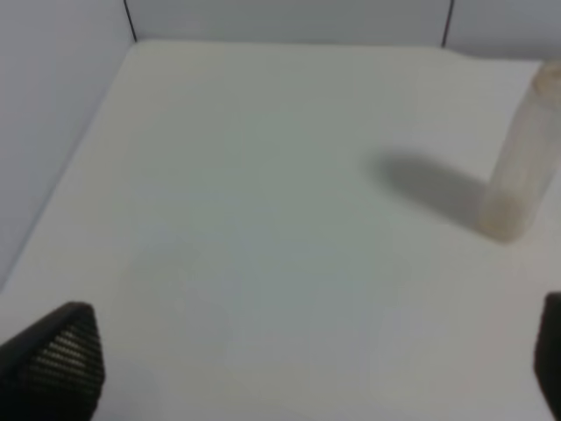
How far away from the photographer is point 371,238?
0.423 m

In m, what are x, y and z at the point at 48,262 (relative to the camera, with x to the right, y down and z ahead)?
(-0.179, 0.043, 0.418)

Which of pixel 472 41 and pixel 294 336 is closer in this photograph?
pixel 294 336

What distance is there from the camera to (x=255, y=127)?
53.0cm

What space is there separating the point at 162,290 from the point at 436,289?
200mm

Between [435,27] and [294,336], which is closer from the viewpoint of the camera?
[294,336]

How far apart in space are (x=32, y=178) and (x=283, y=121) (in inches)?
9.32

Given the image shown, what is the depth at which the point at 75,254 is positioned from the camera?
42.2 centimetres

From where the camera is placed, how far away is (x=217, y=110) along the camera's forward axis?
0.553 meters

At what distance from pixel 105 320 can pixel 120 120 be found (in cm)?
24.0

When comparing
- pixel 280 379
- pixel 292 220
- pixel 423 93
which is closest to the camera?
pixel 280 379

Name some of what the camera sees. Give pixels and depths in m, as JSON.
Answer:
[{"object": "bottle", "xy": [516, 167], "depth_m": 0.381}]

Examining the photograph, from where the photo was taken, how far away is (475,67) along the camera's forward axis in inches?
23.75

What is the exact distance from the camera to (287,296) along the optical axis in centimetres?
38.6

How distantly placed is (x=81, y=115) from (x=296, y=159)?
222 millimetres

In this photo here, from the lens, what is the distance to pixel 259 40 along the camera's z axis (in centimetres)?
66.2

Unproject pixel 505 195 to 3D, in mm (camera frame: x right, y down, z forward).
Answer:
(167, -9, 397)

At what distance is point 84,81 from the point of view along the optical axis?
1.801ft
